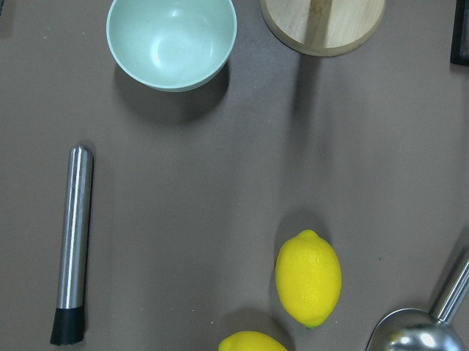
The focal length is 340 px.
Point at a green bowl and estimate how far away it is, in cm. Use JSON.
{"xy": [171, 44], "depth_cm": 39.7}
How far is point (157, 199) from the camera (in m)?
0.381
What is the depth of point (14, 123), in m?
0.393
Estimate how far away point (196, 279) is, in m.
0.370
